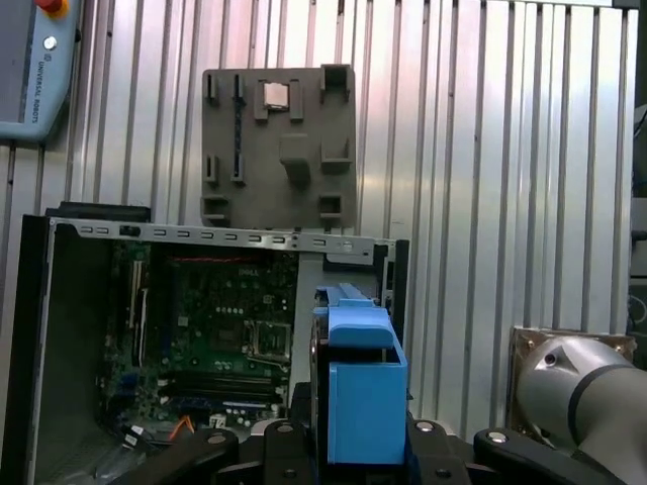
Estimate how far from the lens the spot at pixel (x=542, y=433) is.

around 50.8 cm

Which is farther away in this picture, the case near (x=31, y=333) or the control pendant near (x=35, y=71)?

the control pendant

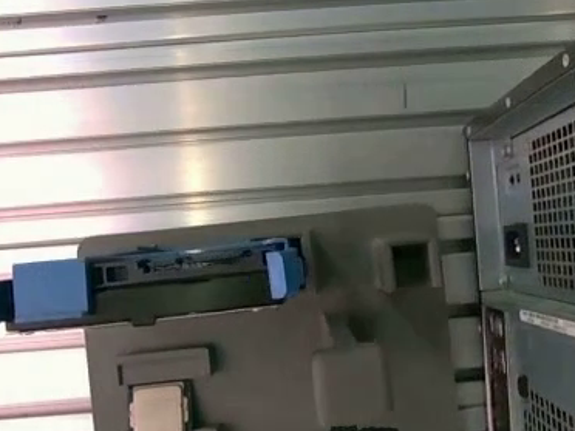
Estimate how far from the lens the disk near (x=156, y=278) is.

around 22.5 cm

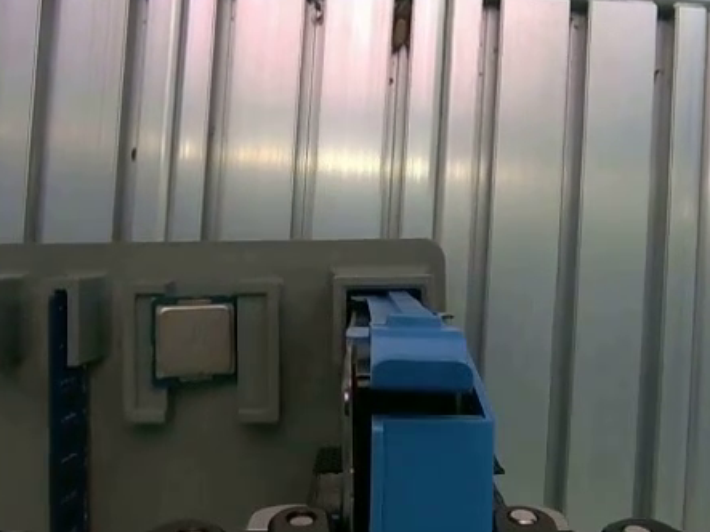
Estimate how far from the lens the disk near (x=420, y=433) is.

around 11.5 cm

